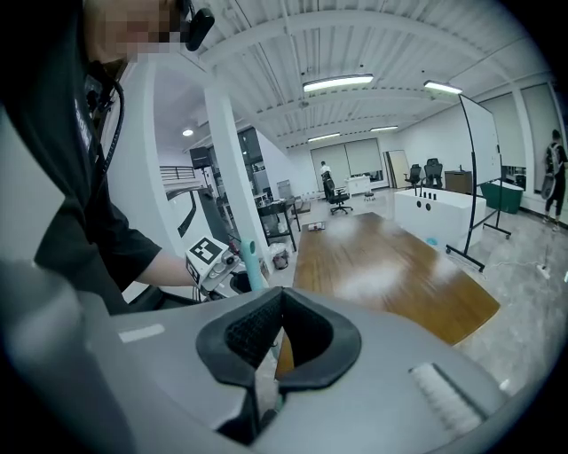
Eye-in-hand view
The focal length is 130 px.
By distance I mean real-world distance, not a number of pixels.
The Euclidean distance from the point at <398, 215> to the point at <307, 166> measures 4.19 m.
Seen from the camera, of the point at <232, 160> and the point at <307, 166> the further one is the point at <307, 166>.
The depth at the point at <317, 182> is 5.59 m.
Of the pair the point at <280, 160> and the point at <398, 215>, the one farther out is the point at <280, 160>.
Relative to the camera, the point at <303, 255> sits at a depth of 0.65 m.
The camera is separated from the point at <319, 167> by 5.31 m.
